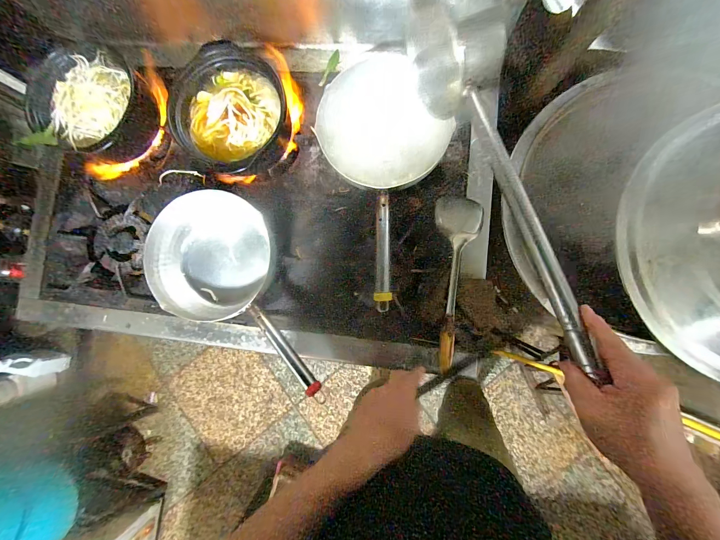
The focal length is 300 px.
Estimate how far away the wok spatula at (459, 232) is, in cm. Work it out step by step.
Endpoints: (449, 196), (449, 367)
Actual size ≈ 32.2 cm
Size in pixels = 367 − 196 = 171 px
Depth = focal length × actual size ÷ size in pixels = 300 × 32.2 ÷ 171 = 56.5 cm
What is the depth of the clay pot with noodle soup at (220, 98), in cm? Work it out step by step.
Endpoints: (262, 57), (192, 155)
Actual size ≈ 23.3 cm
Size in pixels = √((262 − 192)² + (155 − 57)²) = 120 px
Depth = focal length × actual size ÷ size in pixels = 300 × 23.3 ÷ 120 = 58.2 cm
